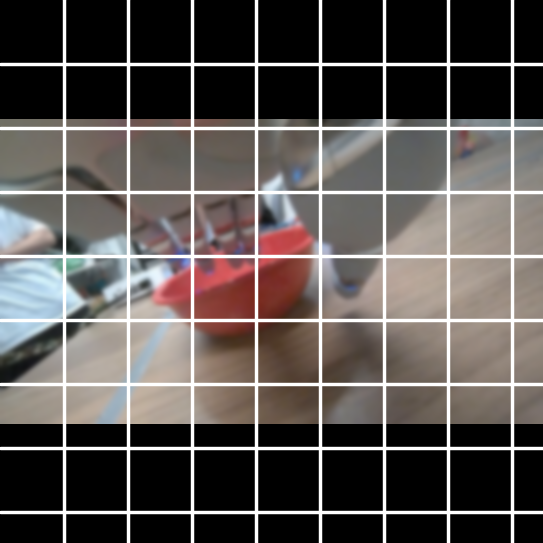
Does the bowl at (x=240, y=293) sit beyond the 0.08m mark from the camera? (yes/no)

Yes

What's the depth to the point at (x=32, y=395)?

Roughly 0.222m.

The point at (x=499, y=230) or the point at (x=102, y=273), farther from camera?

The point at (x=102, y=273) sits farther back.

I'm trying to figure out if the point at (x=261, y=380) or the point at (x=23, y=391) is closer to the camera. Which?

Closer: the point at (x=261, y=380)

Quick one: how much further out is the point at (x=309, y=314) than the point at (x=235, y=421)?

0.066m, approximately.

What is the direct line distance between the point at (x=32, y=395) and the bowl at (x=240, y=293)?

Best guess: 0.265m.

